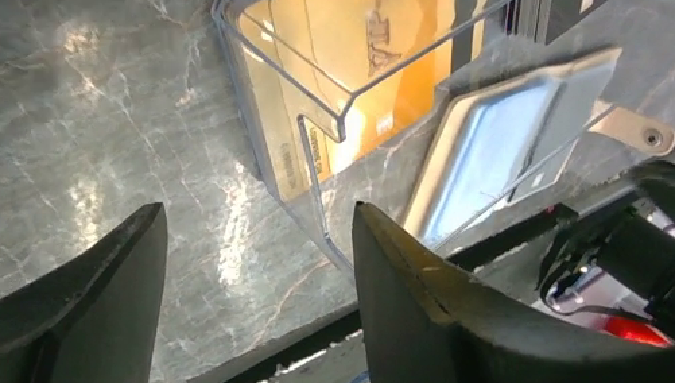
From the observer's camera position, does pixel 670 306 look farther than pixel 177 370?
Yes

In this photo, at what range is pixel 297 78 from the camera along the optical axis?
7.55 inches

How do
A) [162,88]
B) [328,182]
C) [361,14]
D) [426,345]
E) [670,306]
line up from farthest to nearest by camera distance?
[670,306] > [328,182] > [361,14] > [162,88] > [426,345]

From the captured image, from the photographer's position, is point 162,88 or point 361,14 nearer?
point 162,88

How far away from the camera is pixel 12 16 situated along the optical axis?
0.425 ft

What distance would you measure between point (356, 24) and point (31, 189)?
11.5cm

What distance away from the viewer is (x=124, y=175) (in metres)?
0.182

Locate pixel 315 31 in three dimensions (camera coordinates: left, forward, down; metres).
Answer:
(0.007, 0.185, -0.051)

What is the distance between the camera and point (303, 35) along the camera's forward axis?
0.183 metres

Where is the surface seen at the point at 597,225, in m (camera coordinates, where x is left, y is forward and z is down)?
(-0.231, 0.558, 0.029)

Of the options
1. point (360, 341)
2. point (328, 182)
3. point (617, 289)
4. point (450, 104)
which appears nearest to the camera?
point (328, 182)

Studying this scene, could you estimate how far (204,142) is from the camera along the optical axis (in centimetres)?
19.6

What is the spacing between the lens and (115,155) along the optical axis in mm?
175

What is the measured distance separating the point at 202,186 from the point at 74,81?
2.71 inches

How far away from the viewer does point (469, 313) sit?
3.27 inches

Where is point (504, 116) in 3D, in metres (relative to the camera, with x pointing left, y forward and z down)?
(-0.086, 0.315, -0.040)

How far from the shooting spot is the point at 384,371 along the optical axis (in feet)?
0.359

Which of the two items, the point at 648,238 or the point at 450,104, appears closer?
the point at 450,104

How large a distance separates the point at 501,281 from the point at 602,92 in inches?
6.79

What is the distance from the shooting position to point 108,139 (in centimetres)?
17.0

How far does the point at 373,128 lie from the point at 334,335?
172 mm

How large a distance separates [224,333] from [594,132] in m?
0.307
